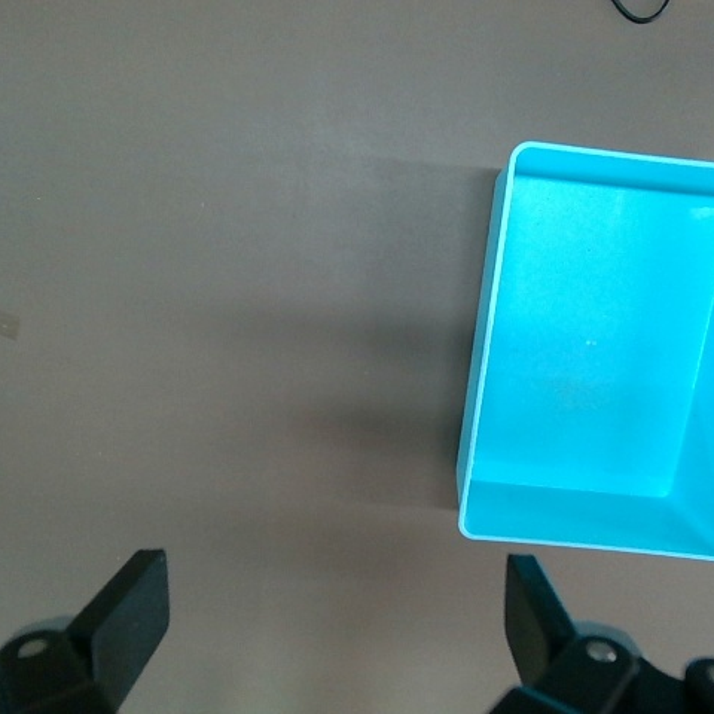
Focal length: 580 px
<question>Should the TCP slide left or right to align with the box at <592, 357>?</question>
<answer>right</answer>
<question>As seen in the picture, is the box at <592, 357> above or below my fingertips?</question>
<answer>above</answer>
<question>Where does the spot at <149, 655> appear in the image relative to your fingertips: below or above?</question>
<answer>below</answer>
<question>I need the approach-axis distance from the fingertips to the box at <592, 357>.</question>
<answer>390 mm</answer>
